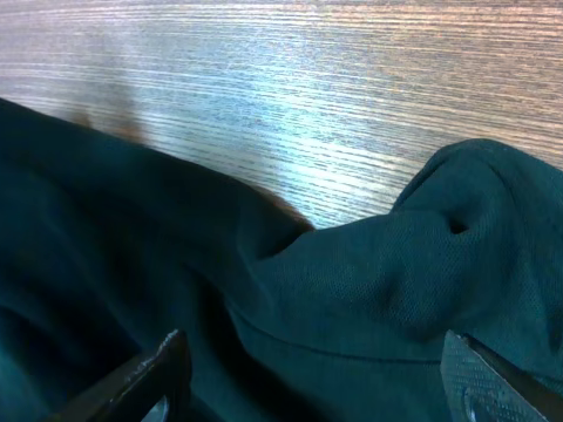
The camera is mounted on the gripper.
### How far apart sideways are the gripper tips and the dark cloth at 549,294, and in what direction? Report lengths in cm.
right: 7.5

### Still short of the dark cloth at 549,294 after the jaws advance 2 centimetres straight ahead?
yes

